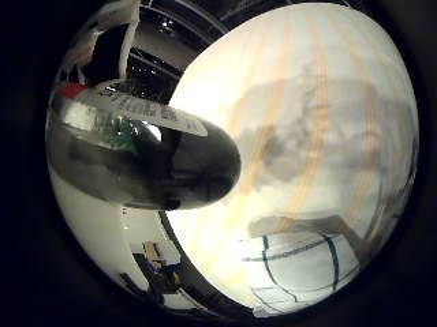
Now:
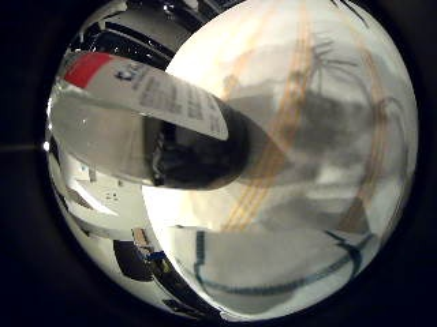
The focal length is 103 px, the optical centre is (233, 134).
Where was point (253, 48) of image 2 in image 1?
[253, 87]
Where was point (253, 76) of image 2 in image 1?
[255, 120]
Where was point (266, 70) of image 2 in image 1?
[266, 114]
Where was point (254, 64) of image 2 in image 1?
[255, 107]
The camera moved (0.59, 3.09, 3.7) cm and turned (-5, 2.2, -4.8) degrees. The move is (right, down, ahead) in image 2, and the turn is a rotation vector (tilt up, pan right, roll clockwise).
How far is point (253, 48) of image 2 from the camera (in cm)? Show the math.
Same point in image 1: (253, 87)
Lens distortion: too large to triangulate
Depth by eye ≈ 11.3 cm
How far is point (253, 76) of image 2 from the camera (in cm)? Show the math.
Same point in image 1: (255, 120)
Lens distortion: small
Corrected for the turn = (255, 120) rotated by (5, -2.2, 4.8) degrees = (253, 113)
Shift in y = 113 − 76 = 37 px
Pixels from centre = 113 − 134 = -21 px
Depth = (focal length × move down − pixels from centre × move ahead) ÷ shift = (103 × 3.09 − (-21) × 3.7) ÷ 37 = (318.27 − (-77.7)) ÷ 37 = 395.97 ÷ 37 = 10.7 cm
